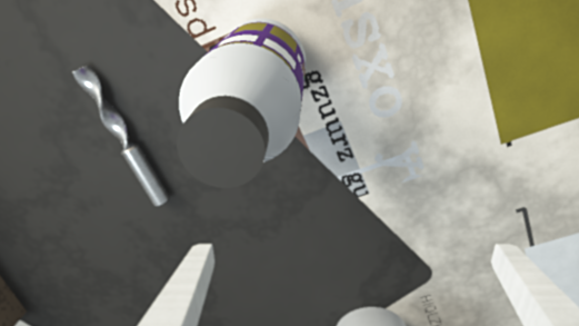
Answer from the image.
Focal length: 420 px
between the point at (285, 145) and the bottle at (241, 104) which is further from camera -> the point at (285, 145)
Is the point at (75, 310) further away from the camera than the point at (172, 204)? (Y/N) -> Y
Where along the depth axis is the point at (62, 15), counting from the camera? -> 25.2cm
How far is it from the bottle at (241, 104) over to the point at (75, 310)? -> 30.9cm
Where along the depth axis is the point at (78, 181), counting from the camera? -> 30.4cm
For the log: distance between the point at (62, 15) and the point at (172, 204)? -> 13.8cm
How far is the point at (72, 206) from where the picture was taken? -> 31.3cm
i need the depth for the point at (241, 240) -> 31.9cm
